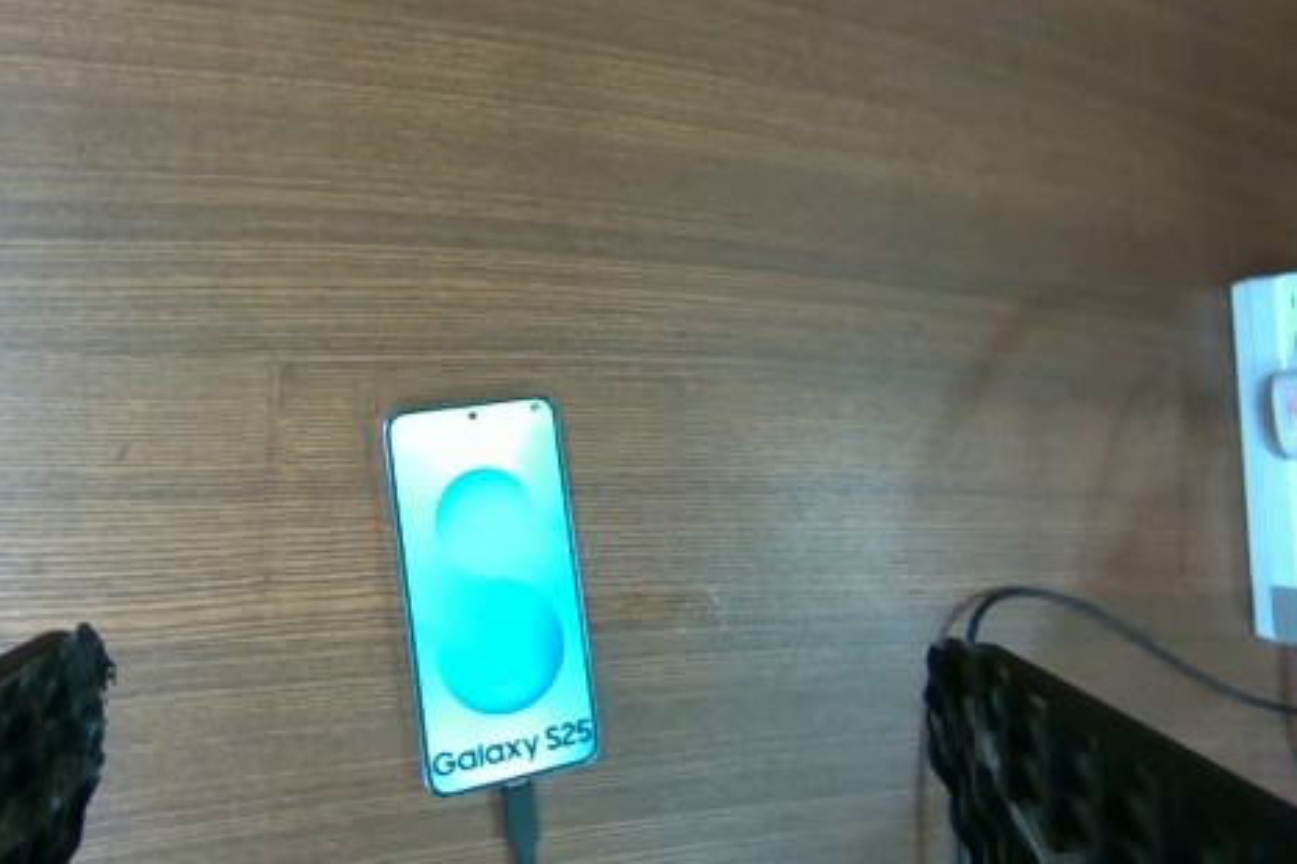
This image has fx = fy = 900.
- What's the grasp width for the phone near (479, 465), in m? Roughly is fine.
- 0.07 meters
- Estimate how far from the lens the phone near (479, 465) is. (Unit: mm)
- 349 millimeters
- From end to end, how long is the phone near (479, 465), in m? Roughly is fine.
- 0.14 meters
